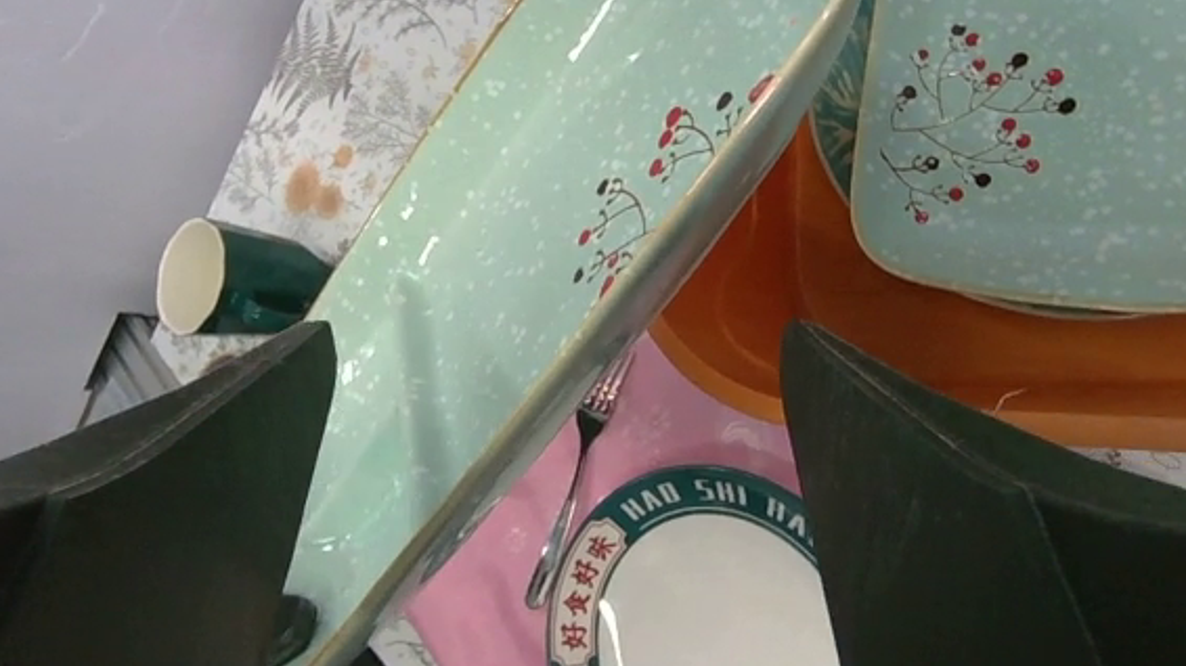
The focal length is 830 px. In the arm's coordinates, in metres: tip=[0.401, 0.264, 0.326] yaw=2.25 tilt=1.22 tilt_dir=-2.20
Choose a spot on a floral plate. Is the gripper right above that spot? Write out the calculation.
Floral plate: pixel (642, 89)
Where the gripper would land: (929, 414)
Gap right in the picture ≈ 0.004 m
Gap up in the picture ≈ 0.059 m
Picture right, in the arm's axes = (cos(yaw), sin(yaw)) = (cos(2.25), sin(2.25)) = (-0.628, 0.778)
Picture up, in the arm's axes = (-sin(yaw), cos(yaw)) = (-0.778, -0.628)
Move = gap right × picture right + gap up × picture up = 0.004 × (-0.628, 0.778) + 0.059 × (-0.778, -0.628) = (-0.048, -0.034) m
New position = tip + move = (0.401, 0.264) + (-0.048, -0.034) = (0.353, 0.230) m
Length of the move = √((-0.048)² + (-0.034)²) = 0.059 m
Lined up (within 0.02 m)? 0.059 ≥ 0.02, so no
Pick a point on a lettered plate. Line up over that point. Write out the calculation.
Lettered plate: pixel (690, 623)
Where the gripper would land: (929, 414)
Gap right in the picture ≈ -0.130 m
Gap up in the picture ≈ -0.103 m
Picture right, in the arm's axes = (cos(yaw), sin(yaw)) = (cos(2.25), sin(2.25)) = (-0.628, 0.778)
Picture up, in the arm's axes = (-sin(yaw), cos(yaw)) = (-0.778, -0.628)
Move = gap right × picture right + gap up × picture up = -0.130 × (-0.628, 0.778) + (-0.103) × (-0.778, -0.628) = (0.162, -0.036) m
New position = tip + move = (0.401, 0.264) + (0.162, -0.036) = (0.563, 0.228) m
Length of the move = √(0.162² + (-0.036)²) = 0.166 m
Already lined up (within 0.02 m)? 0.166 ≥ 0.02, so no
